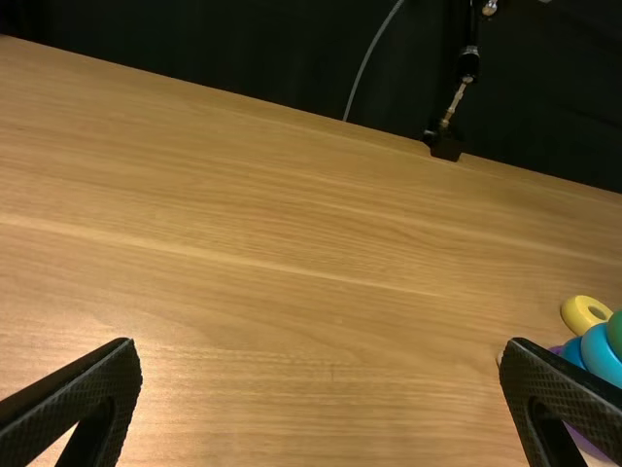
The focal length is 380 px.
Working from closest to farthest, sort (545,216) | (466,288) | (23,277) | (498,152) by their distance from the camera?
(23,277)
(466,288)
(545,216)
(498,152)

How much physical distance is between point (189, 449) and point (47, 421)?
0.161 metres

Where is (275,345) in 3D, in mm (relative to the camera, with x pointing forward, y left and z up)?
(257, 26, -77)

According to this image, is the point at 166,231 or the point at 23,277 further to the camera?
the point at 166,231

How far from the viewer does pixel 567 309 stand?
0.360 metres

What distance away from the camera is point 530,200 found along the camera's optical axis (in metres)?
0.560

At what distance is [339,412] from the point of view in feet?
0.763

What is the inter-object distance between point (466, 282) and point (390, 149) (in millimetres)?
265

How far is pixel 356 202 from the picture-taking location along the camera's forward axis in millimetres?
425

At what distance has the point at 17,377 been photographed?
0.654 feet

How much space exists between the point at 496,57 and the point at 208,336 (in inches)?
26.00

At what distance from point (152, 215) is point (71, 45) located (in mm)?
466

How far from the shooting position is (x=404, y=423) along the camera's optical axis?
238 millimetres

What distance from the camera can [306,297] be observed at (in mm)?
298

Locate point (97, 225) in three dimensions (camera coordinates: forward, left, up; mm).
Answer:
(296, 170, 5)

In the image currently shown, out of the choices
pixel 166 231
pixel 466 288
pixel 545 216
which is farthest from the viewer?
pixel 545 216

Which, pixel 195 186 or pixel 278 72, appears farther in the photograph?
pixel 278 72

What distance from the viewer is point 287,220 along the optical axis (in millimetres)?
366

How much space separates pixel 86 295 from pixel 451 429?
25.3cm

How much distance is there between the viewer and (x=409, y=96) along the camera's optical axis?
2.127 ft

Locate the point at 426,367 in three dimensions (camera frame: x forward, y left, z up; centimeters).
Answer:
(27.6, -8.2, -9.9)

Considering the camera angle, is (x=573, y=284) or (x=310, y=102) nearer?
(x=573, y=284)

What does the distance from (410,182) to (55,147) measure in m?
0.399
